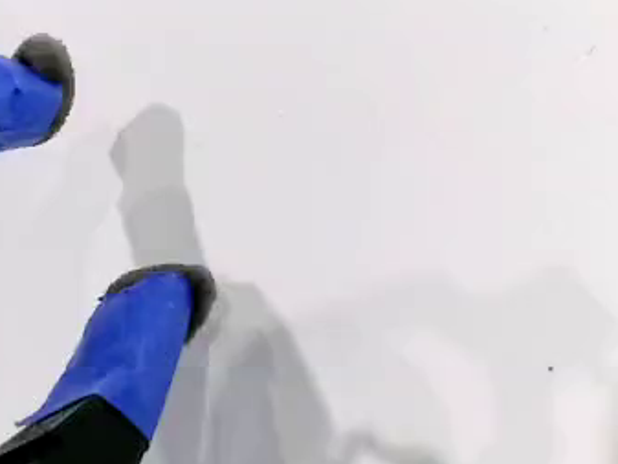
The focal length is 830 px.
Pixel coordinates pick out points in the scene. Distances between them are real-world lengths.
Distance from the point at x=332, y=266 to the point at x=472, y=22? Approx. 47 mm.
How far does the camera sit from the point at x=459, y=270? Approx. 136 mm.
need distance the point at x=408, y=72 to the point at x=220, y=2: Approx. 42 mm.
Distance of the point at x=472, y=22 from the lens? Approx. 131 mm.
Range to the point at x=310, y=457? Approx. 152 mm.
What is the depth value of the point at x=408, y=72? Approx. 138 mm.
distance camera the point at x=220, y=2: Approx. 157 mm.
